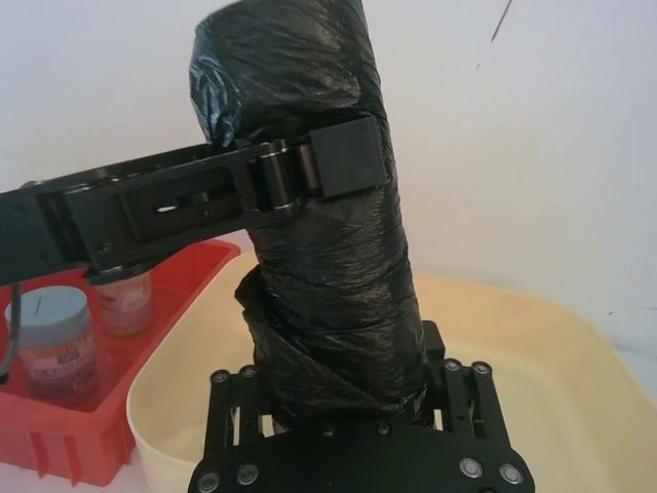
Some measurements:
| range to the cream tub at <494, 338> | 43.6 cm |
| Euclidean the cream tub at <494, 338>–the point at <102, 54> | 53.0 cm |
| sensor-to-point at <102, 54> distance | 44.3 cm |
| the point at <529, 415> observed depth | 37.3 cm |
| less depth (the point at <624, 122> vs the point at <154, 464>) | the point at <154, 464> |
| deeper of the point at <158, 453> and the point at <632, 260> | the point at <632, 260> |
| viewer distance to the point at <518, 381> | 41.1 cm |
